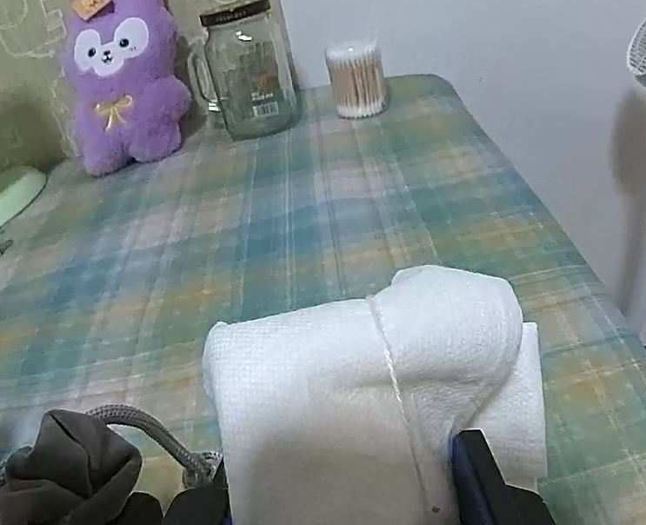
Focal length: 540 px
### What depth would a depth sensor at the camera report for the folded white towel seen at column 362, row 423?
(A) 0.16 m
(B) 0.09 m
(B) 0.09 m

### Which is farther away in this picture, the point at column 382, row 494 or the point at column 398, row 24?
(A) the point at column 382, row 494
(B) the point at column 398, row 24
(B) the point at column 398, row 24

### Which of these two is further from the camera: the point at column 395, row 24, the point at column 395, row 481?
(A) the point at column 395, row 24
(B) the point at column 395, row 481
(A) the point at column 395, row 24

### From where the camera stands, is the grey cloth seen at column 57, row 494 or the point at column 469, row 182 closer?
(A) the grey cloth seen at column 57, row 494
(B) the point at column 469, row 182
(A) the grey cloth seen at column 57, row 494

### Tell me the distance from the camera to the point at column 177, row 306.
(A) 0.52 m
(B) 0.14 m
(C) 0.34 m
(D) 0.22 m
(C) 0.34 m

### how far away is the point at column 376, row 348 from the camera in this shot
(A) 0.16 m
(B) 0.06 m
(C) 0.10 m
(C) 0.10 m

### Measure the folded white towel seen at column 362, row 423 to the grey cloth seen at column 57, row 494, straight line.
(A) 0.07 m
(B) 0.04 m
(A) 0.07 m

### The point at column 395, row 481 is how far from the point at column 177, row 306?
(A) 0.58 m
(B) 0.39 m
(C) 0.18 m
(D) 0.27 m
(D) 0.27 m

